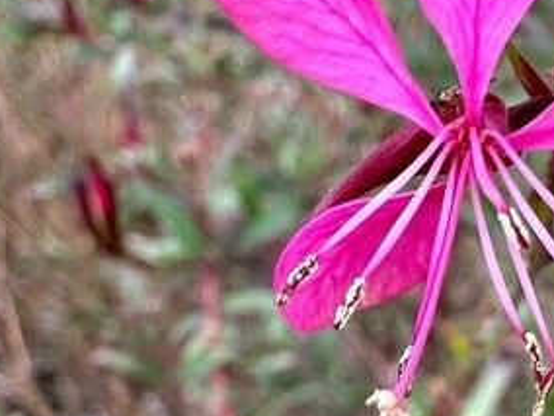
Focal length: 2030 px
- I'd like the distance from the camera to the stamen near [435, 274].
A: 6.6 cm
B: 9.6 cm
C: 13.8 cm
- B
- I'd like to know the distance between the stamen near [435, 274] and the pink flower near [465, 133].
- 0.7 cm.
